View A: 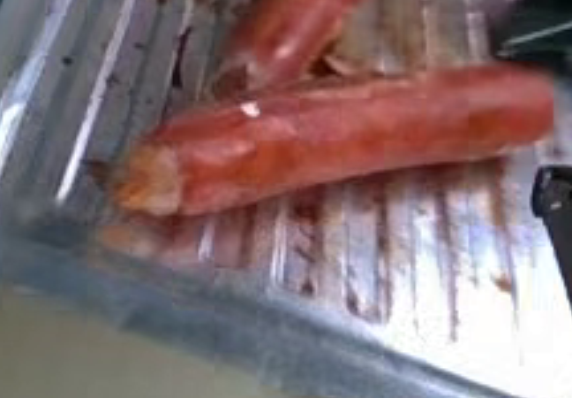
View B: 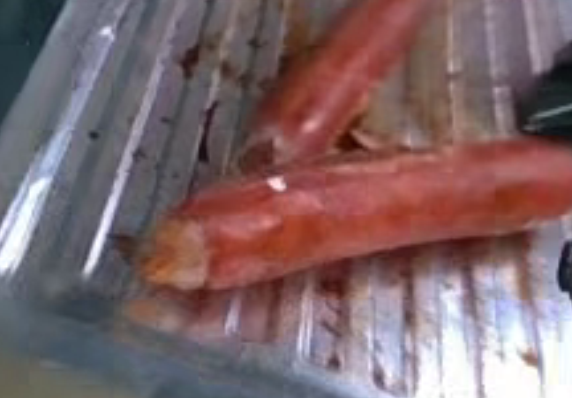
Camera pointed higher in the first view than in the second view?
No

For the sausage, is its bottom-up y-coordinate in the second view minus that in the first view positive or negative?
Negative

